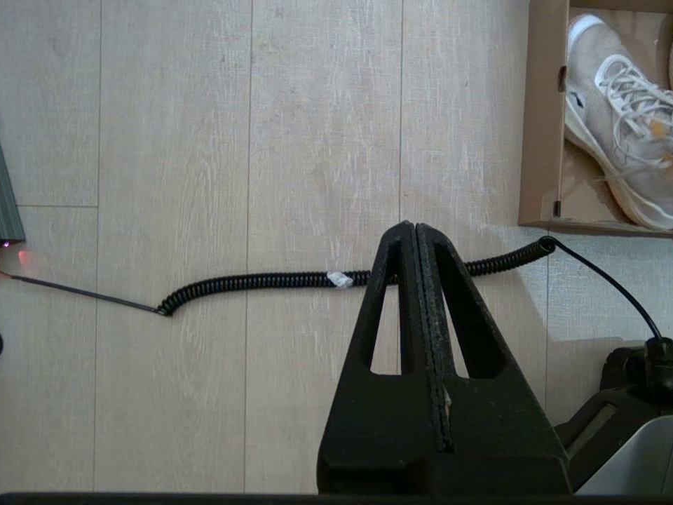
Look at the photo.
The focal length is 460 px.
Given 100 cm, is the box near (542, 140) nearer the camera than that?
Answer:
Yes.
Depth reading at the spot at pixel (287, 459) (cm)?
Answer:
62.4 cm.
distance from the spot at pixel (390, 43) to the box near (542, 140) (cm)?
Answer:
24.7 cm.
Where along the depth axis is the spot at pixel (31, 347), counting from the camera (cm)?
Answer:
65.1 cm.
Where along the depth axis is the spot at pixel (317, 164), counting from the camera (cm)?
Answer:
63.4 cm.
